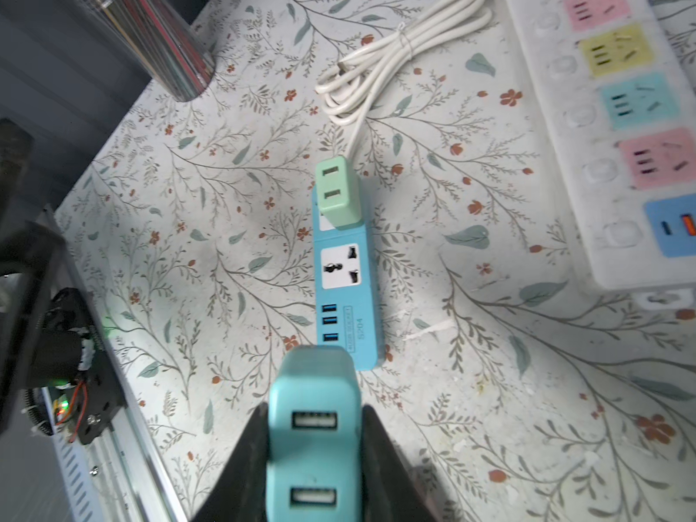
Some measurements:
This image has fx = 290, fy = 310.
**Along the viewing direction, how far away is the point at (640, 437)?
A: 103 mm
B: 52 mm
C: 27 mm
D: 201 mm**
D

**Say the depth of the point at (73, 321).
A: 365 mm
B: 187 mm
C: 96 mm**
A

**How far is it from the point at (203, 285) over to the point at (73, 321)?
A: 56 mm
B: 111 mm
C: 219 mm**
C

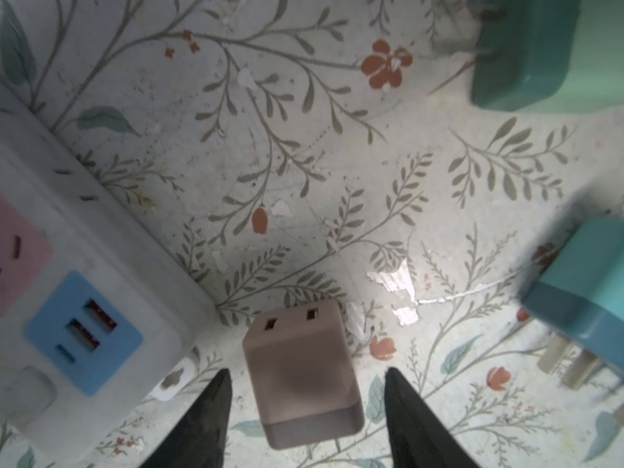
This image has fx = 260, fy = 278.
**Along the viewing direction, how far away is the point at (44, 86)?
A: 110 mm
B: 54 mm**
A

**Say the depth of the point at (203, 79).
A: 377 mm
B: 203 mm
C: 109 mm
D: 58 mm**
C

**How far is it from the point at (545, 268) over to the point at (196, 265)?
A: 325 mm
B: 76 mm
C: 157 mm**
C

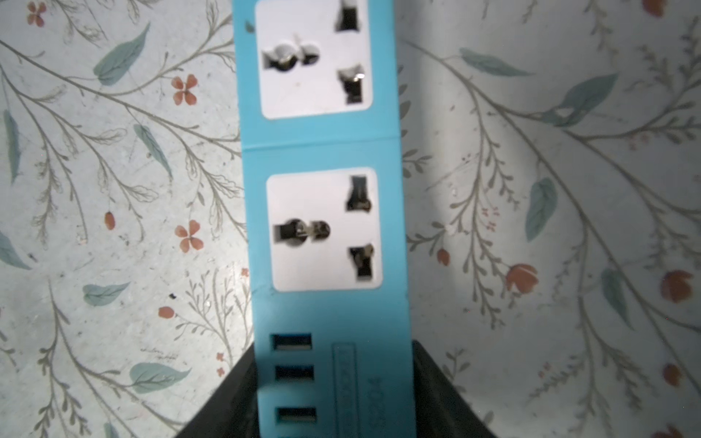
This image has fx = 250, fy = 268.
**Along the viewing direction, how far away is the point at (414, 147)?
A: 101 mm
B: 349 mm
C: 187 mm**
A

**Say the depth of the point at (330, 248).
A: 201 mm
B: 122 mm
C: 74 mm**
C

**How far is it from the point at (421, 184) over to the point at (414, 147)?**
14 mm

